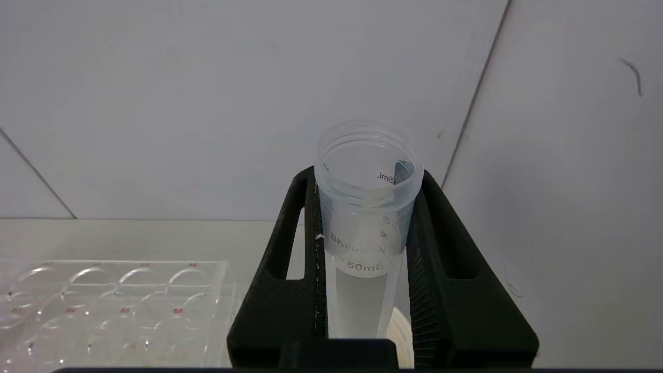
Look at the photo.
depth of the surface at (20, 49) relative to the surface at (417, 187), how much more
Measure in mm.
Answer: about 103 mm
depth from camera for the surface at (608, 311)
Measure in mm.
Answer: about 139 mm
How far would I have to move to get from the surface at (362, 198) to the surface at (417, 187) in a straight line (mm)?
Answer: about 25 mm
